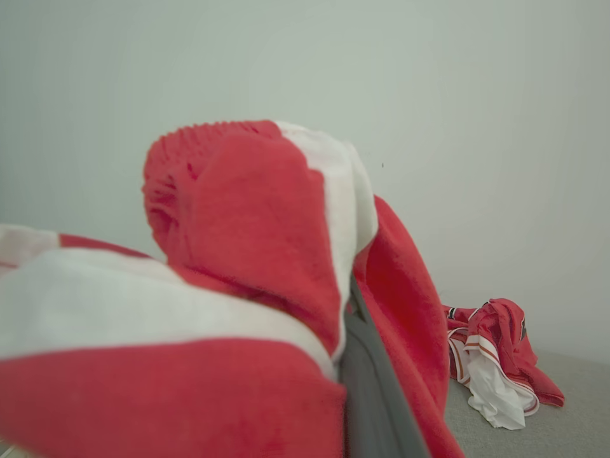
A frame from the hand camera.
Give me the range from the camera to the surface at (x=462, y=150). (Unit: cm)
56.3 centimetres

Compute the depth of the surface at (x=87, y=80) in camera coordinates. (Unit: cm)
72.8 centimetres

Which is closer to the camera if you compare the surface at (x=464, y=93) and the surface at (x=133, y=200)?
The surface at (x=464, y=93)

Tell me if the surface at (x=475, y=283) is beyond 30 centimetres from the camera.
Yes

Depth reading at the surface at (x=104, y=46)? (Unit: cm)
69.5 centimetres

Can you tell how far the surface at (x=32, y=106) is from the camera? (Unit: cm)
78.5 centimetres

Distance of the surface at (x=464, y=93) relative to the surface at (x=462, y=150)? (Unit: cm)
9.7 centimetres

